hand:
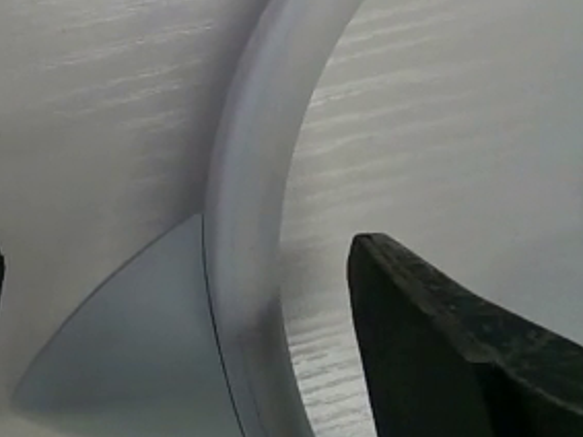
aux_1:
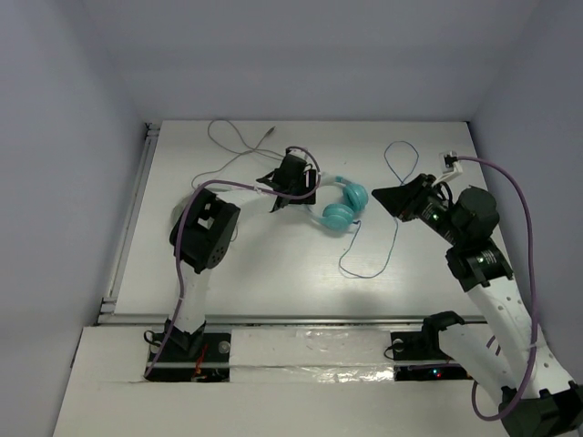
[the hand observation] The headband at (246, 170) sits 5.5 in from the camera.
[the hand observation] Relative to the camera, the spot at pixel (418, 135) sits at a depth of 6.7 in.
